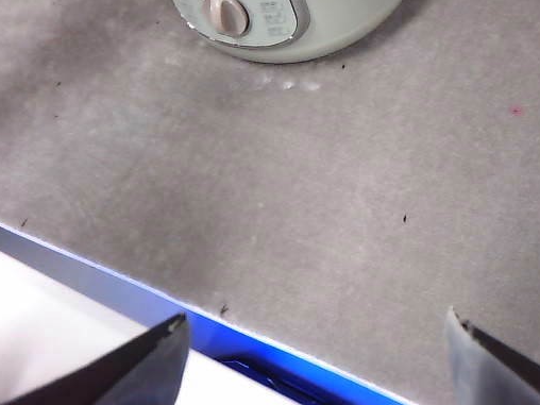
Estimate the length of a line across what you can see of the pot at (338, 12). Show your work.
Physical span ≈ 17.4 cm
Edge pixels: (184, 21), (383, 21)
Span in pixels = 383 - 184 = 199 px
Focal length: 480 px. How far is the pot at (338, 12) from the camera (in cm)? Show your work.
Depth = focal length × physical span / span in pixels = 480 × 17.4 / 199 = 42.0 cm
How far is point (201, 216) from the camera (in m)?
0.41
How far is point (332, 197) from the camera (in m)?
0.40
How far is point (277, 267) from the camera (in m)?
0.39
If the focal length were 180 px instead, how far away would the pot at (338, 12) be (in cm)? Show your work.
Depth = focal length × physical span / span in pixels = 180 × 17.4 / 199 = 15.7 cm
